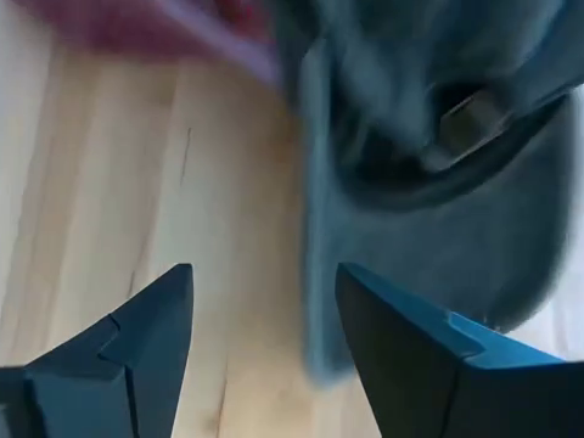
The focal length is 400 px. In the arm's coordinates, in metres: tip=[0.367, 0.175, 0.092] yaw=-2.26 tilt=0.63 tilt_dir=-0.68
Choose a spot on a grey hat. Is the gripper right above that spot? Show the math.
Grey hat: at (432, 158)
Spot straight below the gripper: (257, 306)
Gap right in the image ≈ 0.078 m
Gap up in the image ≈ 0.063 m
Image right, in the arm's axes = (cos(yaw), sin(yaw)) = (cos(-2.26), sin(-2.26)) = (-0.636, -0.772)
Image up, in the arm's axes = (-sin(yaw), cos(yaw)) = (0.772, -0.636)
Move = gap right × image right + gap up × image up = 0.078 × (-0.636, -0.772) + 0.063 × (0.772, -0.636) = (-0.001, -0.100) m
New position = tip + move = (0.367, 0.175) + (-0.001, -0.100) = (0.366, 0.075) m
Distance to move = √((-0.001)² + (-0.100)²) = 0.100 m
Lined up (within 0.02 m)? 0.100 ≥ 0.02, so no
